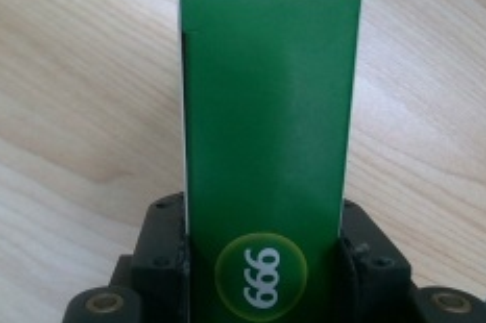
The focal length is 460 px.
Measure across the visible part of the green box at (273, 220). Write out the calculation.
Actual size ≈ 2.7 cm
Endpoints: (188, 220), (338, 220)
Apparent size = 338 − 188 = 150 px
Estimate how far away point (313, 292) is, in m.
0.09
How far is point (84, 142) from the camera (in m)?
0.21
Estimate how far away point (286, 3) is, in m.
0.07
